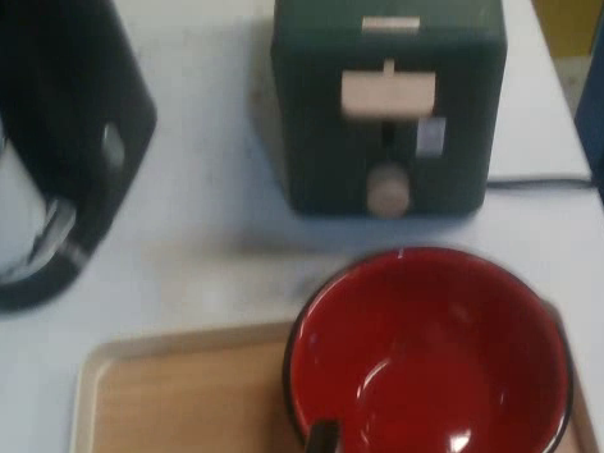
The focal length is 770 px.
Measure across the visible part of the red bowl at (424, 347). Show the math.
Actual size ≈ 15.4 cm
Edge pixels: (284, 378), (571, 378)
Size in pixels = 571 - 284 = 287 px
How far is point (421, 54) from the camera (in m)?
0.413
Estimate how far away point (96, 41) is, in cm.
49.3
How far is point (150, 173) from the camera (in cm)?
56.3
